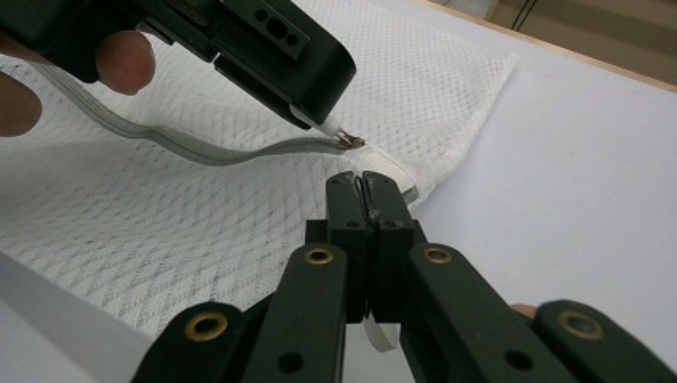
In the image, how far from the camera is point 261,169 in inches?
7.58

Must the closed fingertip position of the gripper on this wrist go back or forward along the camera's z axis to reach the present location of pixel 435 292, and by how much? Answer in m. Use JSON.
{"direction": "back", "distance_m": 0.050}

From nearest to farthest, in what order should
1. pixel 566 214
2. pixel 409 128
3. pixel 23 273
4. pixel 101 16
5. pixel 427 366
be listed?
1. pixel 427 366
2. pixel 101 16
3. pixel 23 273
4. pixel 566 214
5. pixel 409 128

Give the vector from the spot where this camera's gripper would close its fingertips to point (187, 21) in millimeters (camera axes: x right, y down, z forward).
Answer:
(-59, -63, 2)

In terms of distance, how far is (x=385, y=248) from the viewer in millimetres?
79

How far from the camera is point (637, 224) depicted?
0.206 meters

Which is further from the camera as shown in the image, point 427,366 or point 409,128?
point 409,128

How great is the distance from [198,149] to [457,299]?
0.588 ft

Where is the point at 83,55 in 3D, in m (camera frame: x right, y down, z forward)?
(-0.087, -0.047, 0.118)

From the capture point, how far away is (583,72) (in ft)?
1.123

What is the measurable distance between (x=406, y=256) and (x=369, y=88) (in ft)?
0.721

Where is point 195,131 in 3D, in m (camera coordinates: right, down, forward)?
(-0.087, -0.036, 0.211)

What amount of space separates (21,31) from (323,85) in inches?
3.66

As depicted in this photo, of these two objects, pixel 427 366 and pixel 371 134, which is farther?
pixel 371 134

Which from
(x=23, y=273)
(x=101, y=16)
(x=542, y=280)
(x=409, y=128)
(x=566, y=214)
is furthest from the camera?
(x=409, y=128)

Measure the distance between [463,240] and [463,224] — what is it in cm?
1.1

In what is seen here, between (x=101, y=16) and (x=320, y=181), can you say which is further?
(x=320, y=181)

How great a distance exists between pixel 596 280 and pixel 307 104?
17.3 centimetres

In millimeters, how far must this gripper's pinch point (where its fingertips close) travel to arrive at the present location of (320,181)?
76

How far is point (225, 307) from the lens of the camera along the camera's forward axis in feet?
0.199

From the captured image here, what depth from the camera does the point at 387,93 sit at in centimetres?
27.0

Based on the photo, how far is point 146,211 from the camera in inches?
6.82

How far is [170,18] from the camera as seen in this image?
0.115 metres

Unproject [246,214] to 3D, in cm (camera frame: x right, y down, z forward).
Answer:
(-4.6, 1.2, 17.5)

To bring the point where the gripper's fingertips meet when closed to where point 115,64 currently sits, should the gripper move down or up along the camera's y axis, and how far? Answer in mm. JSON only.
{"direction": "up", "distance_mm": 51}

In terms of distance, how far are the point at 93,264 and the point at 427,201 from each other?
16.5 centimetres

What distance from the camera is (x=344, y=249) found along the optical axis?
0.263 ft
